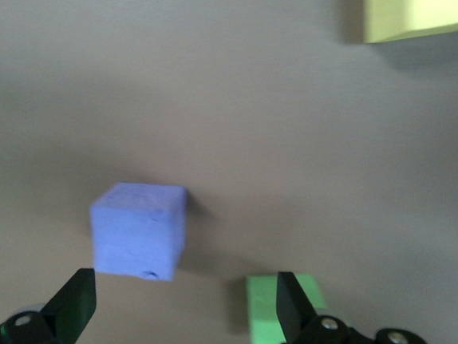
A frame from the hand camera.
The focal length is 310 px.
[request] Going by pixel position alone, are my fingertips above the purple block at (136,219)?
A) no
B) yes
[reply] A
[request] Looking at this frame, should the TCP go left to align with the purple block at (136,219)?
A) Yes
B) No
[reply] A
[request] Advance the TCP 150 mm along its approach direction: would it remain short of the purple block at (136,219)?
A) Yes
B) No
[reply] B
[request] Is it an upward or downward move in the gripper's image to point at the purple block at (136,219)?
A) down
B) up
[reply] B
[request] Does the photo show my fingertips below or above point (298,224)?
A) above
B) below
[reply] B
